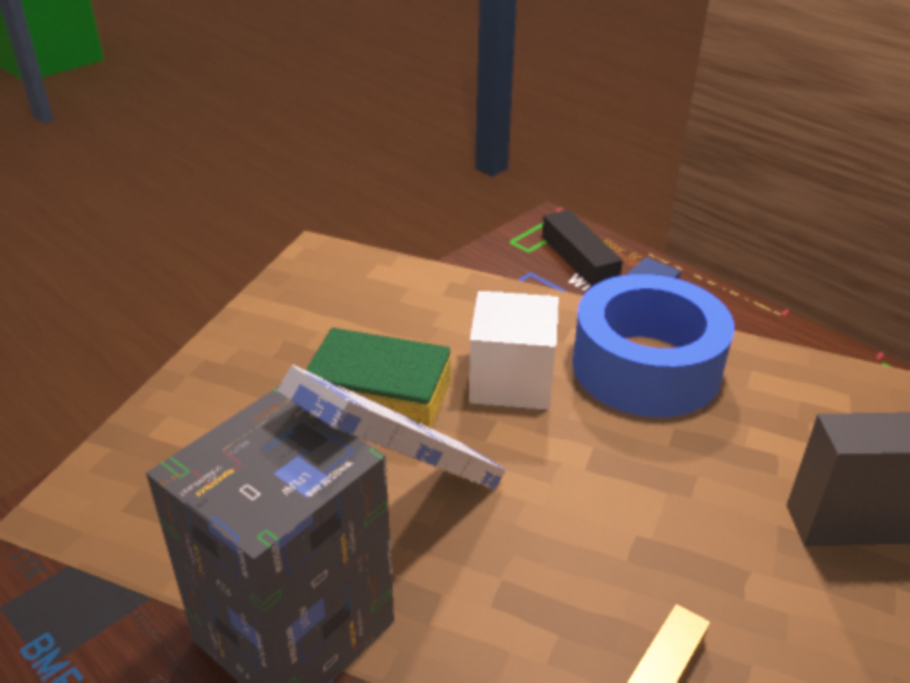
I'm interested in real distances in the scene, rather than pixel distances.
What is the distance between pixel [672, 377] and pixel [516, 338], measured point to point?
113mm
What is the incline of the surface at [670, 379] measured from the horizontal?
90 deg
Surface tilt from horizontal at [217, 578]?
90 deg
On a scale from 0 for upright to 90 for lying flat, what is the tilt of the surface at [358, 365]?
90 deg
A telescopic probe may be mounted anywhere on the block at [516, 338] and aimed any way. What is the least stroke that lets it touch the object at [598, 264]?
107mm
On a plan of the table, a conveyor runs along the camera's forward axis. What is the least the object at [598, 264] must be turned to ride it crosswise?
66 deg
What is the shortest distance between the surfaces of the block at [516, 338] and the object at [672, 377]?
16mm
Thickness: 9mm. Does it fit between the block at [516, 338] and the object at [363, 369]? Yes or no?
yes
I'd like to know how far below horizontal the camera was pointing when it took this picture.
38 deg
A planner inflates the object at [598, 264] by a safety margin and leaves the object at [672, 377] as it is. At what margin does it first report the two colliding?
53mm
